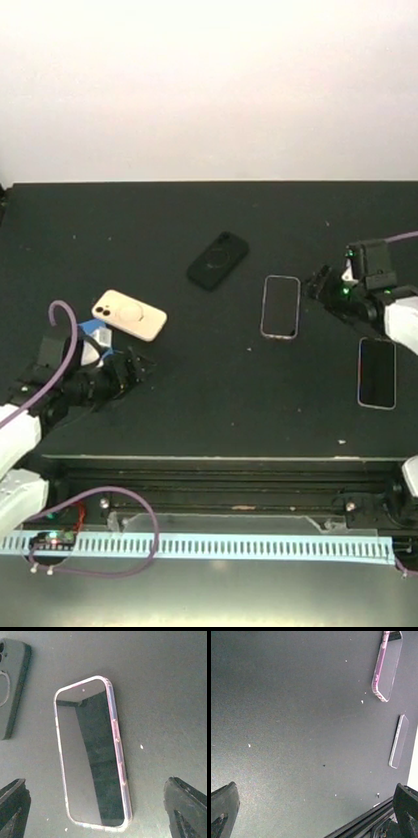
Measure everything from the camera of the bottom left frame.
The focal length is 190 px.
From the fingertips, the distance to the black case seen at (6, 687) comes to 0.243 metres.
